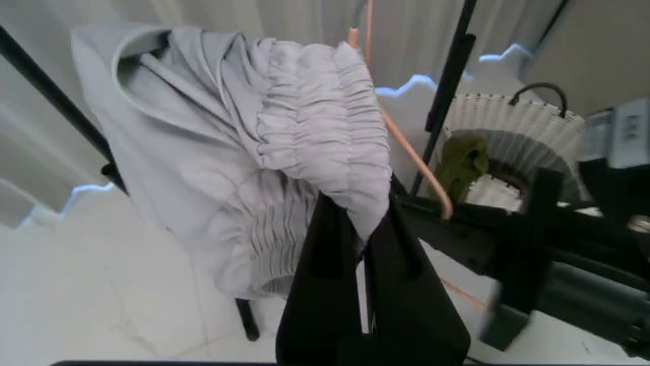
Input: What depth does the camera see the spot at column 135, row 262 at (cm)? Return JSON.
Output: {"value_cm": 124.8}
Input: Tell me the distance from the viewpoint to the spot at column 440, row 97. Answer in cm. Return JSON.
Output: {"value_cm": 82.4}
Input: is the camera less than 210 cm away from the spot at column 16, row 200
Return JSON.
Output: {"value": true}
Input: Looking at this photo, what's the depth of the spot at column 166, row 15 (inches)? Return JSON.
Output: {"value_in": 39.4}
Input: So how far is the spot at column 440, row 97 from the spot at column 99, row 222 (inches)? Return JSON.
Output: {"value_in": 54.5}
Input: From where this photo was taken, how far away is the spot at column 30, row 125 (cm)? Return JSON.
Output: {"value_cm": 110.5}
